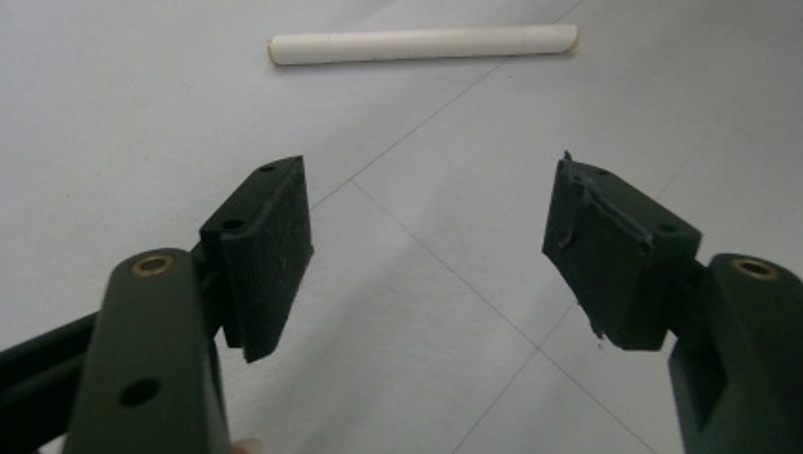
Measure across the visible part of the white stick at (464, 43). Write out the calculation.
Real size ≈ 14.3 cm
Edges: (267, 51), (576, 39)
Size in pixels = √((576 − 267)² + (51 − 39)²) = 309 px
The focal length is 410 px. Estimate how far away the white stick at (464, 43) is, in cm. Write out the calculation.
Distance = focal length × real size ÷ size in pixels = 410 × 14.3 ÷ 309 = 19.0 cm
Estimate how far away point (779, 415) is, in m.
0.048
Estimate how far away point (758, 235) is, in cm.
15.9
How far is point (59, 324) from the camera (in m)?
0.132
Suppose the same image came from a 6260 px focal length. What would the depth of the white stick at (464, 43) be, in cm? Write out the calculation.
Distance = focal length × real size ÷ size in pixels = 6260 × 14.3 ÷ 309 = 289.7 cm
